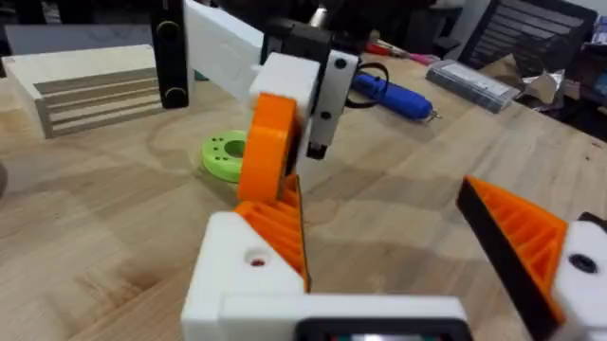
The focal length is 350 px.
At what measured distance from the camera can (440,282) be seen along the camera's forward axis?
36.3 cm

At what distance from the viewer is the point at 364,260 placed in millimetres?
362

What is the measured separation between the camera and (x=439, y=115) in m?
0.70

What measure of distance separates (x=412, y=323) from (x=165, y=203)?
32.9cm

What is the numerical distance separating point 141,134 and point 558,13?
6.725 ft

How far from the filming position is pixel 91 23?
134.5cm

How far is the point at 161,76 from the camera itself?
0.31m

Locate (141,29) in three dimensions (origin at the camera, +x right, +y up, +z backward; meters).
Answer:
(-0.659, 0.597, -1.430)

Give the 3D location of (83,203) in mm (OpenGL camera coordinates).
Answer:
(-214, -29, -341)

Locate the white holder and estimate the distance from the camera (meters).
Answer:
[248,275], 0.105 meters

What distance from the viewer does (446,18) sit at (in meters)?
2.46

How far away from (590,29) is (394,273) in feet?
6.10

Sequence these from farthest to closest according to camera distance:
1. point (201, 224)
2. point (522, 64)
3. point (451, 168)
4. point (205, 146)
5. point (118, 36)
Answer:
1. point (522, 64)
2. point (118, 36)
3. point (451, 168)
4. point (205, 146)
5. point (201, 224)

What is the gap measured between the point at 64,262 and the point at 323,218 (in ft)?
0.82

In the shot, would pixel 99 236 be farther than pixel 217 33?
Yes

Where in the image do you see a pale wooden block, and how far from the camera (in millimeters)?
[85, 90], 423 millimeters

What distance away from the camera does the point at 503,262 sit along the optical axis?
0.13 meters

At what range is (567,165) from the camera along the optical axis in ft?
2.14

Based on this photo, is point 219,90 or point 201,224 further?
point 219,90
